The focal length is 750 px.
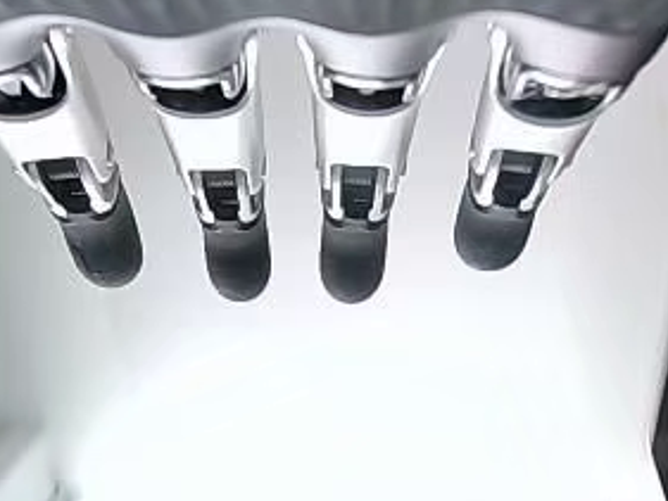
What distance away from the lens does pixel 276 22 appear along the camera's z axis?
63 millimetres

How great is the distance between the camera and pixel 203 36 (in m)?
0.07

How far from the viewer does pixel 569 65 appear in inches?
2.79

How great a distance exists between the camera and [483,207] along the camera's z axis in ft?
0.42

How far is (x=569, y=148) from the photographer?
0.361ft

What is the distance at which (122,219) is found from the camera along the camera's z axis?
14.7cm

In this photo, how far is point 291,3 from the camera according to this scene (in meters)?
0.06

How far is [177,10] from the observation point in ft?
0.19
